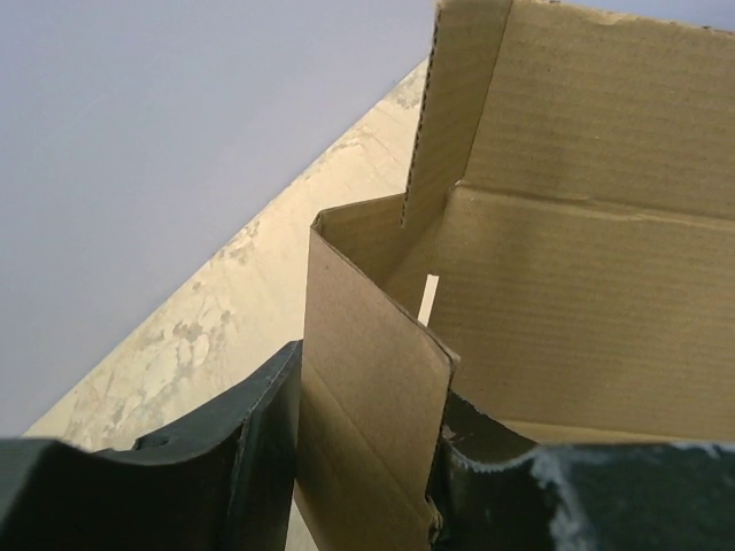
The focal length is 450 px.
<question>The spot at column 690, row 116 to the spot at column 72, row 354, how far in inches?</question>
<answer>Looks like 25.6 in.</answer>
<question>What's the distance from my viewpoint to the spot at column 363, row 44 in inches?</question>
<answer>About 25.5 in.</answer>
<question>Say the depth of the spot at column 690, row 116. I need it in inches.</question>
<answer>The depth is 5.4 in.</answer>
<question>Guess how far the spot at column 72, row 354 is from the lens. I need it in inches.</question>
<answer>Roughly 21.8 in.</answer>
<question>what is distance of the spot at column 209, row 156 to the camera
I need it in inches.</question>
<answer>Around 22.2 in.</answer>
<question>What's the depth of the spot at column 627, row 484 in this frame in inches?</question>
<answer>It's 1.2 in away.</answer>
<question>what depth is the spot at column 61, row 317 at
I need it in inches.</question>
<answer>The spot at column 61, row 317 sits about 20.6 in away.</answer>
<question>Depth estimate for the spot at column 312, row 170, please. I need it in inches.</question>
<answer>Approximately 26.4 in.</answer>
